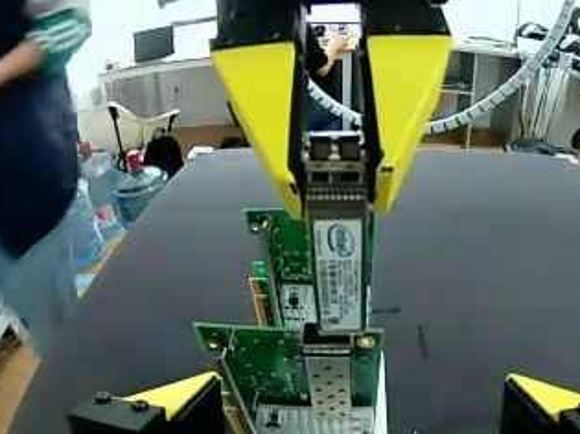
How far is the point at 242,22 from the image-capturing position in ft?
0.42

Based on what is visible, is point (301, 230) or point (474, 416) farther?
point (474, 416)

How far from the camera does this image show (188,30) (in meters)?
2.82

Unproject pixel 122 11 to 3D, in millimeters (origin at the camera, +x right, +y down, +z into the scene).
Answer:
(-1395, -1609, 2567)

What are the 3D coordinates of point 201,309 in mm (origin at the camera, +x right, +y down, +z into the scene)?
(-84, 85, 348)

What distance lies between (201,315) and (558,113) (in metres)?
2.35

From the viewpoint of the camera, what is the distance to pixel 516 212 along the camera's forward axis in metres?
0.43

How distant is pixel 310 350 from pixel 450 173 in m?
0.49

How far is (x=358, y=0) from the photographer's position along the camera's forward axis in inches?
5.44

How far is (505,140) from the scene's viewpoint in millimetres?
2470

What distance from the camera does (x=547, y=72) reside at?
1.89 metres

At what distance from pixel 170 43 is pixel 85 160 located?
3.708 feet

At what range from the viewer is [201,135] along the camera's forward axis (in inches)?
124.69

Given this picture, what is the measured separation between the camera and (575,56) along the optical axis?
157.2cm

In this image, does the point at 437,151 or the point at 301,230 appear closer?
the point at 301,230

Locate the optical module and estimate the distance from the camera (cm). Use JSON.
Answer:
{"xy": [337, 230], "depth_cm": 10.3}

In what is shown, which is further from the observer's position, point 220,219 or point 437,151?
point 437,151

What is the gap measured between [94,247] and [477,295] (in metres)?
1.80
